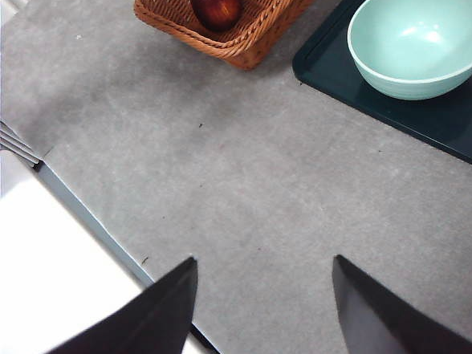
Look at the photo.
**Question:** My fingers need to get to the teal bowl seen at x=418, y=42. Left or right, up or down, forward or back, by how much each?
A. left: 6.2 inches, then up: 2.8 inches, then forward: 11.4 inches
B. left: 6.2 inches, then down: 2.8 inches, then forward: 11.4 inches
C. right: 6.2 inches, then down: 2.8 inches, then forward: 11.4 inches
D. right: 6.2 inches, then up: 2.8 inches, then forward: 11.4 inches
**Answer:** D

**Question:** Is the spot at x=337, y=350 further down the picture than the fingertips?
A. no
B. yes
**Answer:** B

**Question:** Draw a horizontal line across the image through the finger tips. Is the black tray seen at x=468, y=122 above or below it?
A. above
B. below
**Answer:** A

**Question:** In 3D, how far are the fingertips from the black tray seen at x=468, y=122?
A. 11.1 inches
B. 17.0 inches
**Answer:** A

